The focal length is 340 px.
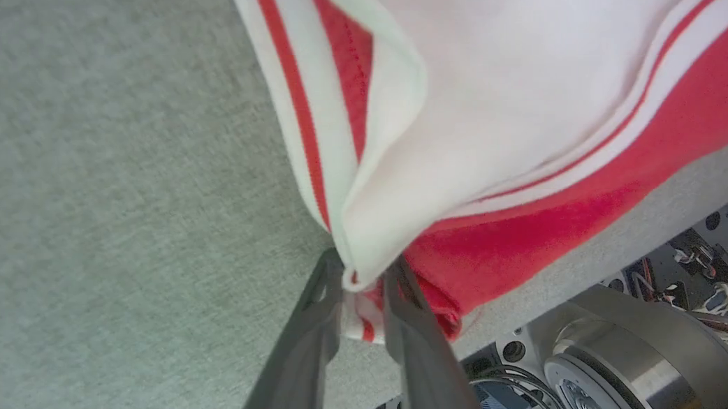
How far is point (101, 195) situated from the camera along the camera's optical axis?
0.100 metres

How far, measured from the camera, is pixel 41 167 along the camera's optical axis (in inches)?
3.76

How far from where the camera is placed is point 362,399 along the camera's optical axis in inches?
5.82

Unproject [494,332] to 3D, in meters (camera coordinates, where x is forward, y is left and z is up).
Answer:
(0.155, -0.060, -0.060)

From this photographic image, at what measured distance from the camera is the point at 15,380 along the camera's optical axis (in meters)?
0.110

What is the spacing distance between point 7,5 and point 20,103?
0.025 meters

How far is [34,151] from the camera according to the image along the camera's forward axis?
94 mm

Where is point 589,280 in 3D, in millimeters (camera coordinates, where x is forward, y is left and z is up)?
(158, -108, -37)

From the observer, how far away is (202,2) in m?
0.090

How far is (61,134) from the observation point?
0.094 metres

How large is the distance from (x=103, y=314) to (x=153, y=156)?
0.056m

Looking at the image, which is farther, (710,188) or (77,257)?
(710,188)

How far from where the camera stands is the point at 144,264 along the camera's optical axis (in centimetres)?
10.7

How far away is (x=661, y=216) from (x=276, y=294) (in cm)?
17.9

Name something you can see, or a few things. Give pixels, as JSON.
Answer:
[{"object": "garment", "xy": [523, 71]}]

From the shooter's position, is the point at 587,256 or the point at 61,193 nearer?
the point at 61,193

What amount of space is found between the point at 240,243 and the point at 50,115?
6.2 centimetres
